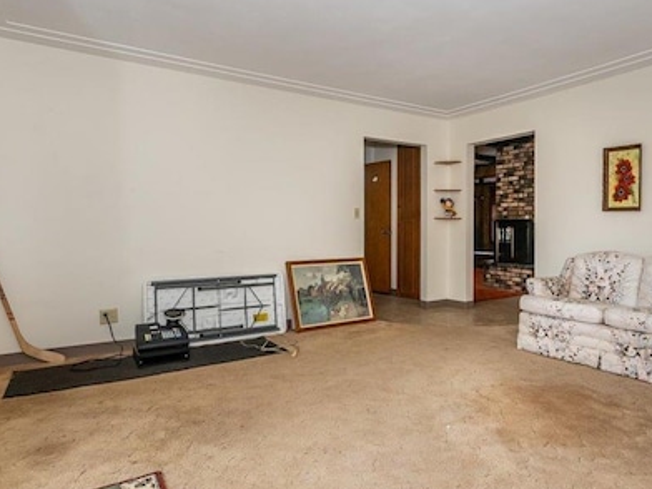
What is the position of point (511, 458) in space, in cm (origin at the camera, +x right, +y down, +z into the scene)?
(93, 106, 225)

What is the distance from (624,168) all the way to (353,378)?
3302 mm

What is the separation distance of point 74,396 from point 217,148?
2648mm

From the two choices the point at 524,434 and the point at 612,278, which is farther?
the point at 612,278

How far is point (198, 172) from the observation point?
16.6ft

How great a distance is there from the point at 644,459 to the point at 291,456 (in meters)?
1.76

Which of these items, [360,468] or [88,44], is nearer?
[360,468]

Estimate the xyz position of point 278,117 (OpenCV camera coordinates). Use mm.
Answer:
(-496, -1446, 5442)

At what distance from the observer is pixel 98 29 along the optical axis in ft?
13.2

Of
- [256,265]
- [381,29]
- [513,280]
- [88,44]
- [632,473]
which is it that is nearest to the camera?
[632,473]

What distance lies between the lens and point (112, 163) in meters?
4.74

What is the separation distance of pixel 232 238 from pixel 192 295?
71 centimetres

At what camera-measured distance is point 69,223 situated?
15.1 feet

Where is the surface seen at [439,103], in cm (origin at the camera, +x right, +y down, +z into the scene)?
(147, -180, 580)

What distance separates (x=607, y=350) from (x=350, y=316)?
287cm

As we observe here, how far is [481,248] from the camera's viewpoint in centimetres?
949

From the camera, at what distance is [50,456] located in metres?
2.65

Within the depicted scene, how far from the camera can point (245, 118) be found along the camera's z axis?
5265mm

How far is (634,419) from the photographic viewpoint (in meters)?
2.58

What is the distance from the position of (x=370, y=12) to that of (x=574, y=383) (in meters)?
3.10

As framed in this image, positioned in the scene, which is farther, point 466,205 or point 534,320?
point 466,205

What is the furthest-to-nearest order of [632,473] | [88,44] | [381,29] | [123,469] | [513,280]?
[513,280] > [88,44] > [381,29] > [123,469] > [632,473]

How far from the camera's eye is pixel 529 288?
4171 millimetres
